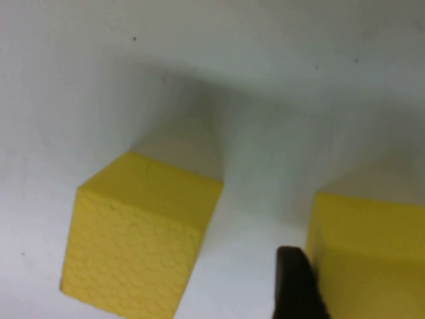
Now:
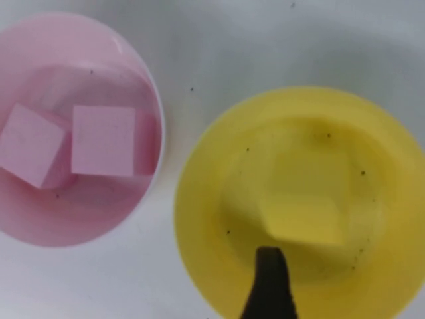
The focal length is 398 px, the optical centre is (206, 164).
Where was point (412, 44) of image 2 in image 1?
out of view
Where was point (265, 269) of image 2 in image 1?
on the gripper
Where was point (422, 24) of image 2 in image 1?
out of view
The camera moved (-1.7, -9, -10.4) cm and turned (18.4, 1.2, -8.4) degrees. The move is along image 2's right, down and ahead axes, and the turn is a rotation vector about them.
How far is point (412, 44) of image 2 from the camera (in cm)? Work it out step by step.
Same point in image 1: out of view, so can't triangulate
Depth ≈ 22.4 cm
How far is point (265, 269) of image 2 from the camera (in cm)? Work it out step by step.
Same point in image 1: it moves with the camera, so can't triangulate
Depth ≈ 9.8 cm
